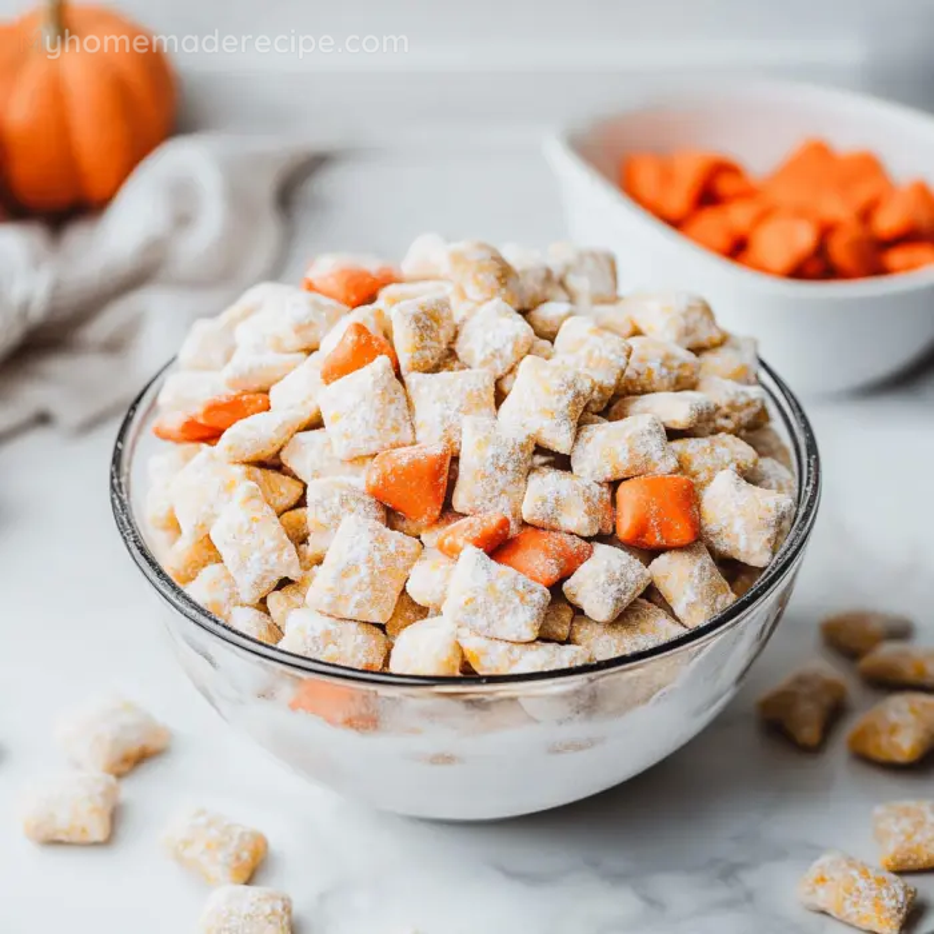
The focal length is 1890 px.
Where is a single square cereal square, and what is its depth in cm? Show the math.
Location: (254, 545)
Edges: (238, 489), (268, 591)
Span in pixels = √((268 - 238)² + (591 - 489)²) = 106 px
Physical span ≈ 2.6 cm
Depth = focal length · physical span / span in pixels = 1890 · 2.6 / 106 = 46.4 cm
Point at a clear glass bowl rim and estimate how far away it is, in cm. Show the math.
Location: (469, 685)
Edges: (143, 573), (805, 546)
Span in pixels = √((805 - 143)² + (573 - 546)²) = 663 px
Physical span ≈ 16.0 cm
Depth = focal length · physical span / span in pixels = 1890 · 16.0 / 663 = 45.6 cm
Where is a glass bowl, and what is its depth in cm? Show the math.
Location: (469, 717)
Edges: (180, 663), (741, 679)
Span in pixels = √((741 - 180)² + (679 - 663)²) = 561 px
Physical span ≈ 13.4 cm
Depth = focal length · physical span / span in pixels = 1890 · 13.4 / 561 = 45.1 cm
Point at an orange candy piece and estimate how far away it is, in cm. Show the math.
Location: (543, 554)
Edges: (490, 555), (591, 554)
Span in pixels = √((591 - 490)² + (555 - 554)²) = 101 px
Physical span ≈ 2.4 cm
Depth = focal length · physical span / span in pixels = 1890 · 2.4 / 101 = 44.9 cm
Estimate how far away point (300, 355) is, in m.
0.49
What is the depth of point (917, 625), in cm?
57.4
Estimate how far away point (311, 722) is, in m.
0.45
